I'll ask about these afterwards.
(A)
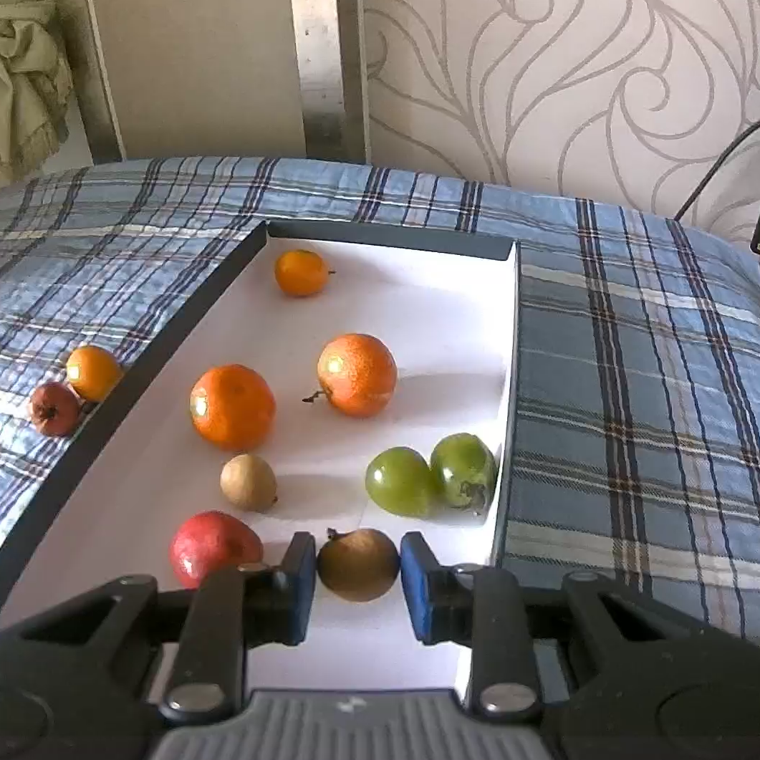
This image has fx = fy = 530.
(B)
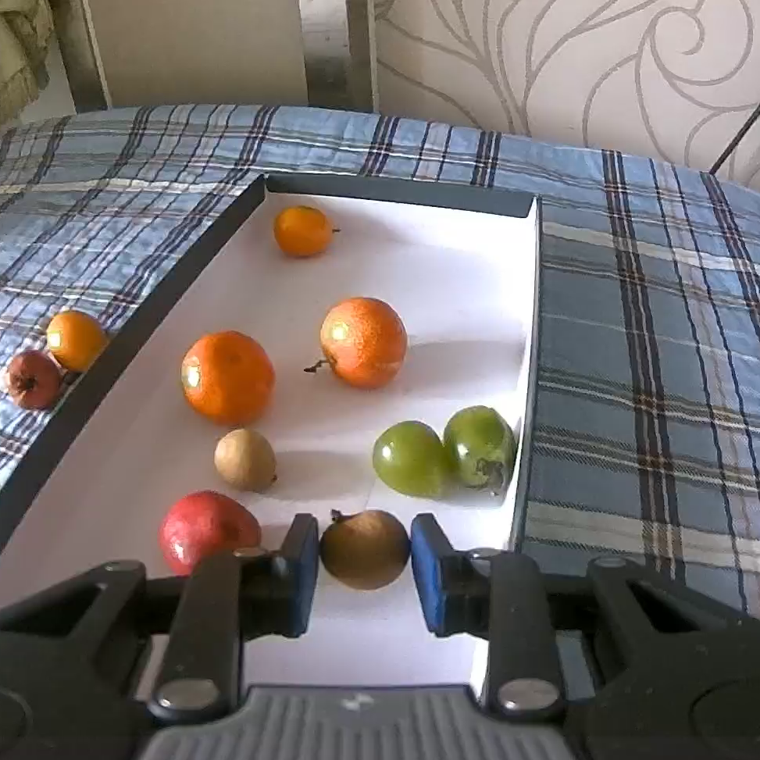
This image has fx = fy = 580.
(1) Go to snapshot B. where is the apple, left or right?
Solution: left
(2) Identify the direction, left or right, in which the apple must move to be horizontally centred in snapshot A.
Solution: right
